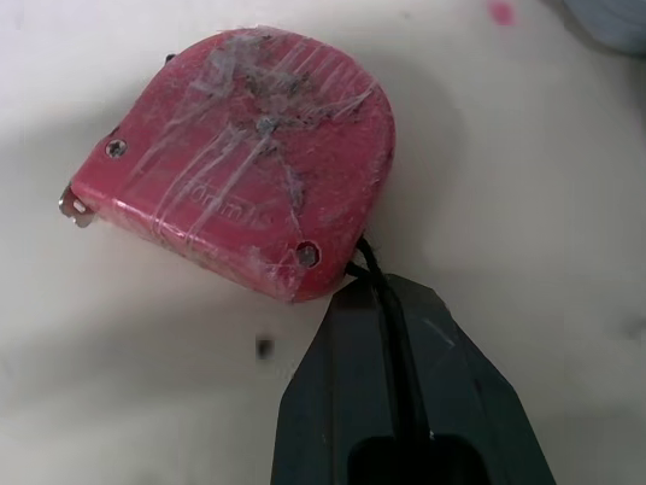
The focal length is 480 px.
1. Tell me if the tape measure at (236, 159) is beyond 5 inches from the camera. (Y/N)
N
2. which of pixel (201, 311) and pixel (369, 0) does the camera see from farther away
Pixel (369, 0) is the farther one.
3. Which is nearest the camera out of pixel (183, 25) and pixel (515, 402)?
Should be pixel (515, 402).
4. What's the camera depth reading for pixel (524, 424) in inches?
About 2.4 inches from the camera.
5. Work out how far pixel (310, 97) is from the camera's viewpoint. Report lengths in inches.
Its depth is about 3.9 inches.
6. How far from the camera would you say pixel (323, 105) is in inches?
It's 3.9 inches away.
